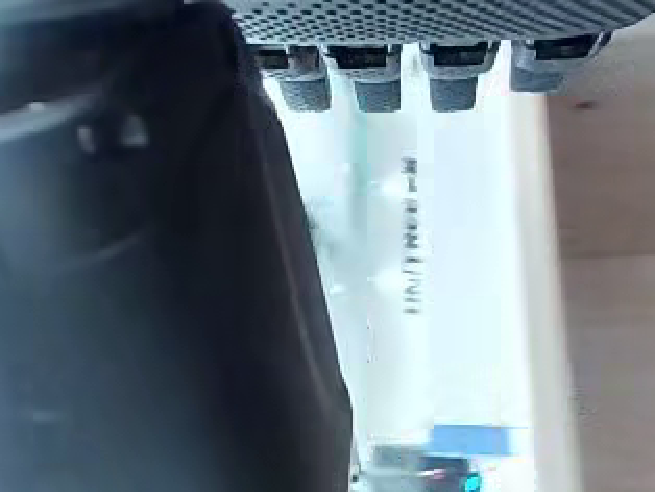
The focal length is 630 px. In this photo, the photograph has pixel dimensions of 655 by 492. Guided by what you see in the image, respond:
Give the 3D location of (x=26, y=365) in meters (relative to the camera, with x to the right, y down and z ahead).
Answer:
(-0.025, 0.010, 0.055)

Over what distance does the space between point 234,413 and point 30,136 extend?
0.097 feet

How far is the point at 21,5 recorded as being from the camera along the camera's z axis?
5.1cm

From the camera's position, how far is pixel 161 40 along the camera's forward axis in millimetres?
54

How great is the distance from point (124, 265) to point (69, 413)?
0.014 metres

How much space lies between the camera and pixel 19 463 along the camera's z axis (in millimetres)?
58

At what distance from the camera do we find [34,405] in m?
0.056

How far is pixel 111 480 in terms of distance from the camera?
0.059m

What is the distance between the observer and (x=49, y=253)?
0.051 m

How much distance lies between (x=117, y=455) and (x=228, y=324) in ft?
0.047

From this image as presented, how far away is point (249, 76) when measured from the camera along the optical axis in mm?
63

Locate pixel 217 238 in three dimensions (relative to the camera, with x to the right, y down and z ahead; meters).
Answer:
(-0.010, -0.001, 0.057)

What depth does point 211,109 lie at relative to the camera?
0.057 metres

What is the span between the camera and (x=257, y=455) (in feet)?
0.202

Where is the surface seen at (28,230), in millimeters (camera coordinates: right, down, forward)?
(-23, -1, 51)
